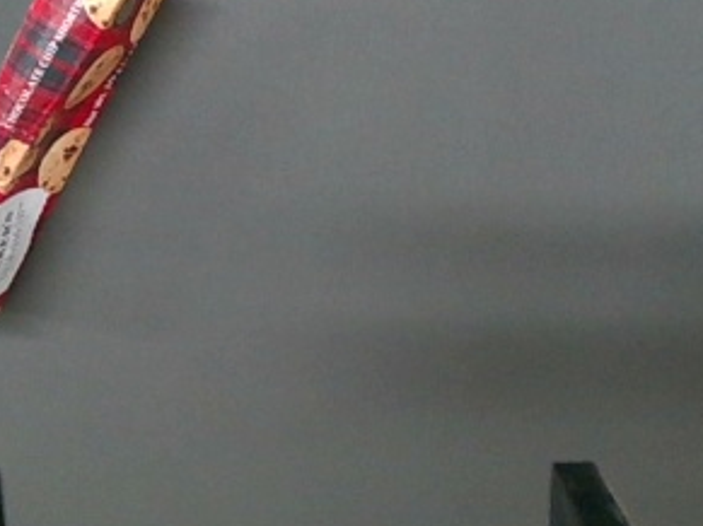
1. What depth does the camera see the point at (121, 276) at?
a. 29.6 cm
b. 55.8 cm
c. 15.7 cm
b.
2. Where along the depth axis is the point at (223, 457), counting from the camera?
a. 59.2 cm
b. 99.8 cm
a.
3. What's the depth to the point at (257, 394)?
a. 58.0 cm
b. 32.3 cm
a.
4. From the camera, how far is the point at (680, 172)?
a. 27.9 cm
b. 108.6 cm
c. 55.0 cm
c.
